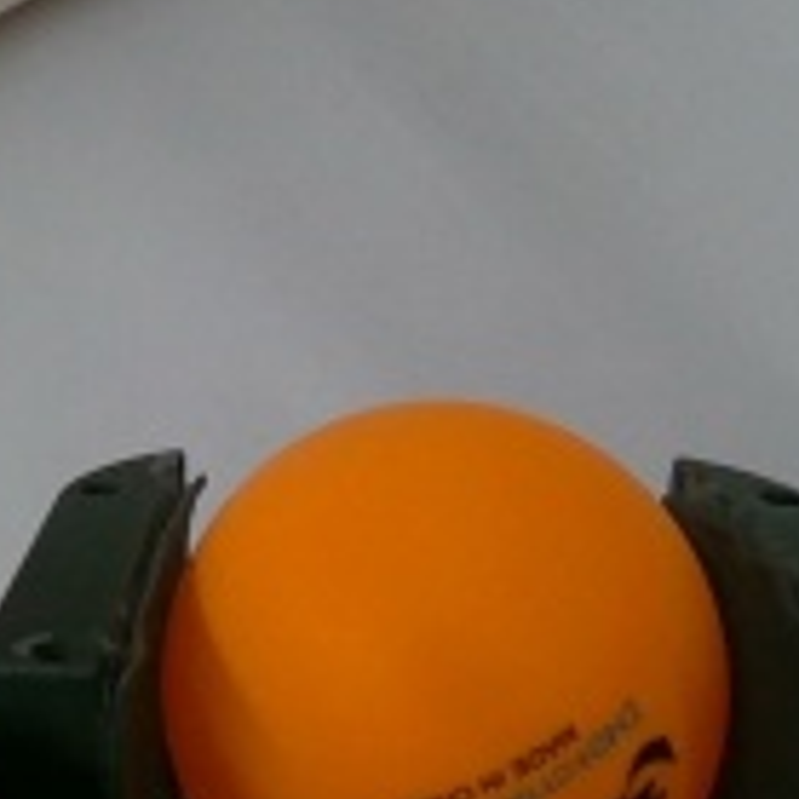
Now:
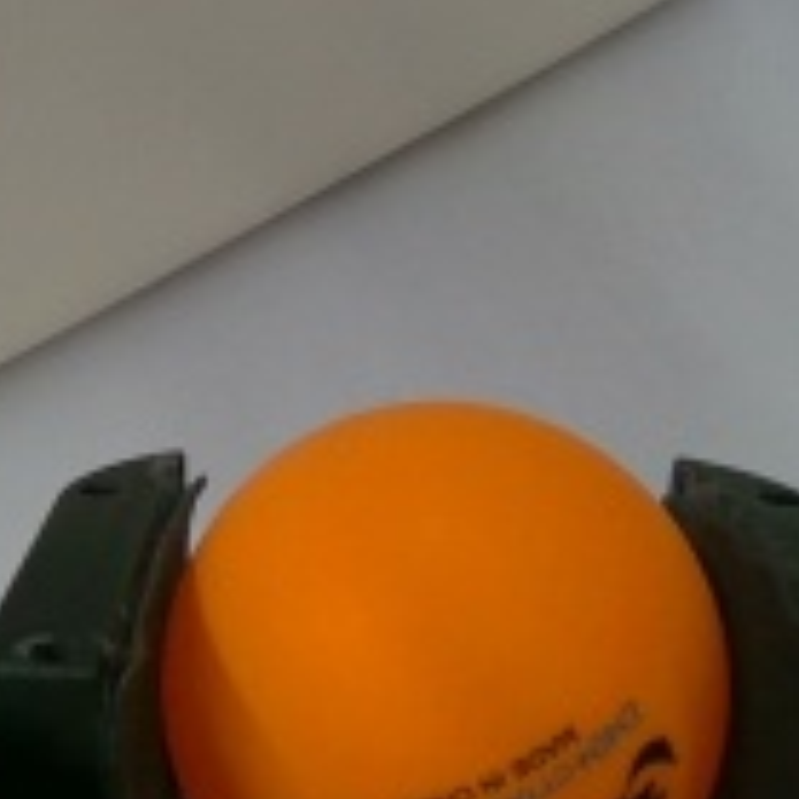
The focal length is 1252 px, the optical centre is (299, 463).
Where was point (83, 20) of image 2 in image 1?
out of view
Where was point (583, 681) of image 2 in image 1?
moved
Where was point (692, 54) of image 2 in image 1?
out of view
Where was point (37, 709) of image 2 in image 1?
on the gripper
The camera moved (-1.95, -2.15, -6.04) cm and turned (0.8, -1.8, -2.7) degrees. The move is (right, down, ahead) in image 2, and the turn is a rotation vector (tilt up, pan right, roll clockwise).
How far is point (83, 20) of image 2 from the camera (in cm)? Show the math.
In image 1: out of view, so can't triangulate
Depth by eye ≈ 17.6 cm
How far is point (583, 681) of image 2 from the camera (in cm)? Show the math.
In image 1: it moved, so can't triangulate
Depth by eye ≈ 6.8 cm
